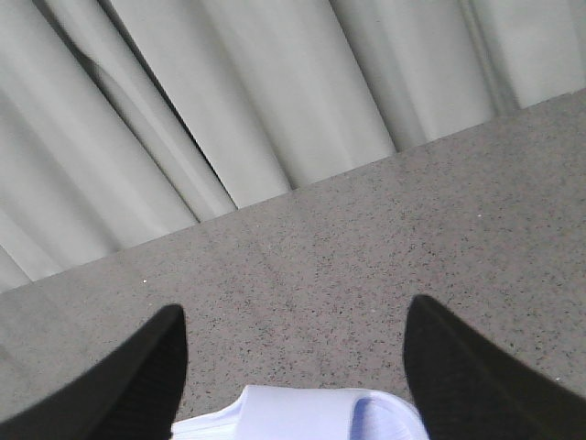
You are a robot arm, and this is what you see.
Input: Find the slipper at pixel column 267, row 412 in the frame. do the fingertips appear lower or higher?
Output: higher
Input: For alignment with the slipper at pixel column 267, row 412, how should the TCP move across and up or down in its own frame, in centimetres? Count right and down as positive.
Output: -1.8, 16.1
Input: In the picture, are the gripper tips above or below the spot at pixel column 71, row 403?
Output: above
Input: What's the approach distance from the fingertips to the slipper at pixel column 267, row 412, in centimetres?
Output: 13.6
